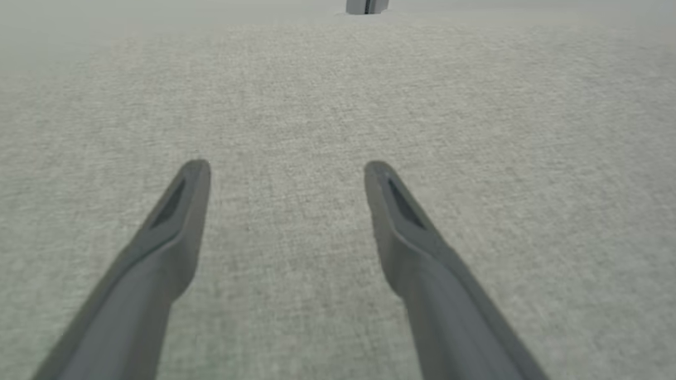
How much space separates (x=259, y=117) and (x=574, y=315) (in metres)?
0.13

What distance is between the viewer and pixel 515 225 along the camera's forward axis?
0.14 m

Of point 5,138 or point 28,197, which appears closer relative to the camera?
point 28,197

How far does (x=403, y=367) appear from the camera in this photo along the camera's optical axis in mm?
106

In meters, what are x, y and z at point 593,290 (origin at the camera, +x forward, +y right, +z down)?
(0.125, 0.073, 0.028)

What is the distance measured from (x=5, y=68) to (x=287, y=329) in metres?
0.22

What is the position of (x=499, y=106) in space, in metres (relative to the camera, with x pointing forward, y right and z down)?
(0.187, 0.074, -0.039)

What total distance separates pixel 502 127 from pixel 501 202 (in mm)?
45

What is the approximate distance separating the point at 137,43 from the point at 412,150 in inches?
7.29

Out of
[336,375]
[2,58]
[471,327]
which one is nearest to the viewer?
[471,327]

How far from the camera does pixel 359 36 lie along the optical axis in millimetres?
242

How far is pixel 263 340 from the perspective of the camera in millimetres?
107

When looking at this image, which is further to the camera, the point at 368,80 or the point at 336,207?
the point at 368,80

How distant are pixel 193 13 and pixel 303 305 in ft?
1.70

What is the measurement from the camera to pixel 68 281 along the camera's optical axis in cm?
11.3

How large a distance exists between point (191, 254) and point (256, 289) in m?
0.04

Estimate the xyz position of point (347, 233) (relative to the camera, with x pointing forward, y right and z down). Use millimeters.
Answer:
(131, 3, 13)

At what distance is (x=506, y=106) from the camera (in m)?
0.19

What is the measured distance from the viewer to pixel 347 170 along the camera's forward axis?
0.15 meters

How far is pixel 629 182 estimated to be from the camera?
0.16 meters

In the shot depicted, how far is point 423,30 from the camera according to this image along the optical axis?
0.25 m

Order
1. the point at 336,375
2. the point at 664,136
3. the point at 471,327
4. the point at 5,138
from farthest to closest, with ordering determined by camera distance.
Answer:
the point at 664,136 > the point at 5,138 > the point at 336,375 > the point at 471,327

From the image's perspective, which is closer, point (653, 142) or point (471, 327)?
point (471, 327)
